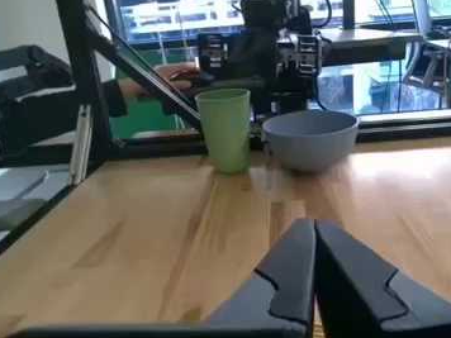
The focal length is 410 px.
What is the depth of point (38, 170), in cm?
80.0
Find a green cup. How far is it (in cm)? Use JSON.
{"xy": [222, 104], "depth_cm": 61.8}
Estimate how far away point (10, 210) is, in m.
0.591
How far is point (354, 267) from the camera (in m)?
0.076
